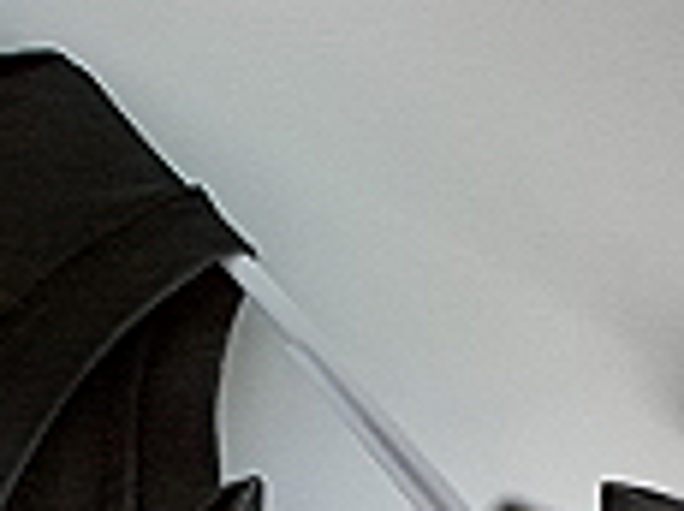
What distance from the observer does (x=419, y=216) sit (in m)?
0.224

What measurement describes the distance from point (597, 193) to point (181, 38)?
188 millimetres

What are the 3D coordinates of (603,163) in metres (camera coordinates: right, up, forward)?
(0.111, 0.039, 0.231)

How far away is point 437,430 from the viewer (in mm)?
212

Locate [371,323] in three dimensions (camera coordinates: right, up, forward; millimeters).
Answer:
(12, -28, 217)

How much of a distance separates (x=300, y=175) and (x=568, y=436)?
0.497 ft

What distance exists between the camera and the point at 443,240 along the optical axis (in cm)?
22.3

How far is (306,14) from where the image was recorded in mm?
234

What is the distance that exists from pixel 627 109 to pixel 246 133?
0.163m

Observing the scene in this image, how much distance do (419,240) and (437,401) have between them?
6.5cm

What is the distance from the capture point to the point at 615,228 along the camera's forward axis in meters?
0.227

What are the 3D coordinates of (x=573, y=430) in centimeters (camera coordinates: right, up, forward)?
(9.3, -7.0, 21.4)

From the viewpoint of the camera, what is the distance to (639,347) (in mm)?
220

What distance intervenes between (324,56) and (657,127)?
0.146 metres

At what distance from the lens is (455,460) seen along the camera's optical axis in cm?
21.1

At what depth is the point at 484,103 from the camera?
233 mm

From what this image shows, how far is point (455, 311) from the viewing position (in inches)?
8.63
